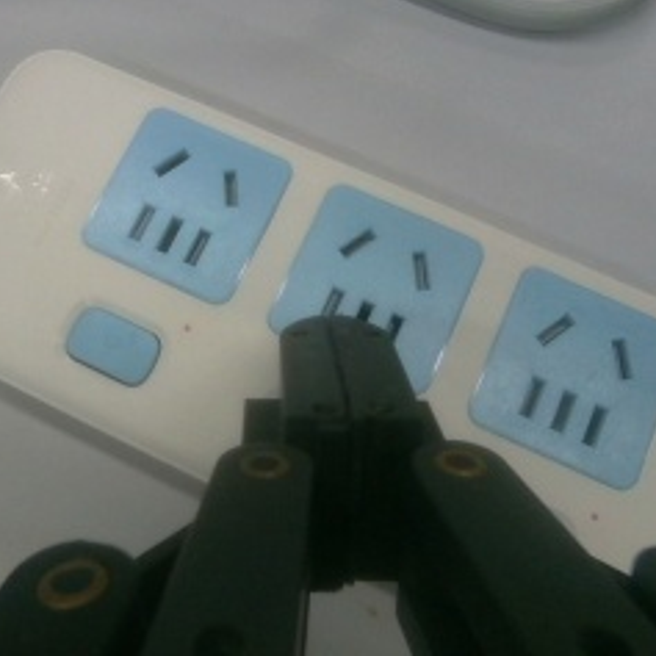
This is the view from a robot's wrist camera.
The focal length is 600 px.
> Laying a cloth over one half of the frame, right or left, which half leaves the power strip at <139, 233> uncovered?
Right
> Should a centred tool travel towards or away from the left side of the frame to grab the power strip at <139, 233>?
Towards
